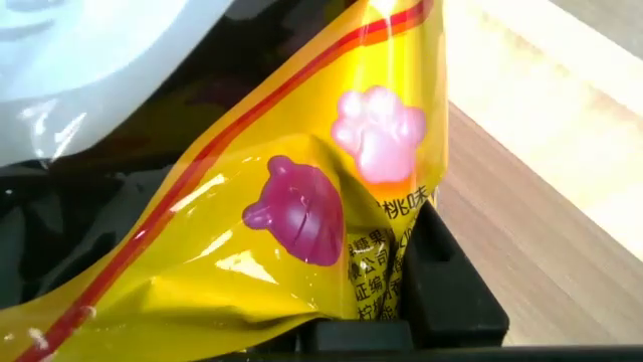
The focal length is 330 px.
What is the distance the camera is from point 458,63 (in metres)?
0.450

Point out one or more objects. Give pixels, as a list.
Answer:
- pouch (291, 191)
